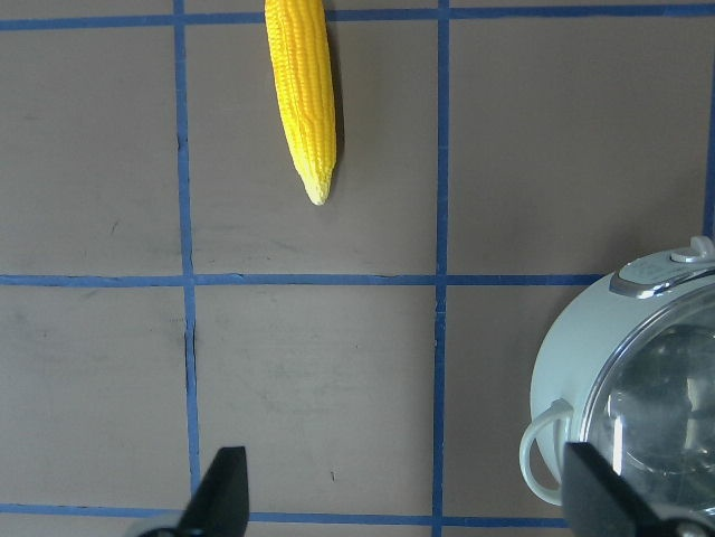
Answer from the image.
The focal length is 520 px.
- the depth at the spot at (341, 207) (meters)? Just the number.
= 0.484
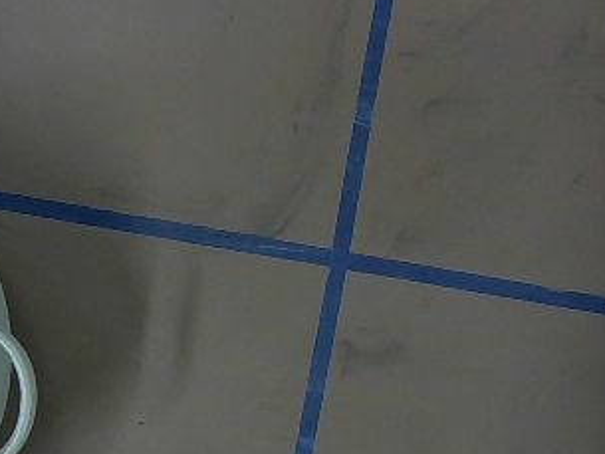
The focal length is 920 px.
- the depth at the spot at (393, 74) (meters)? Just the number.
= 0.515
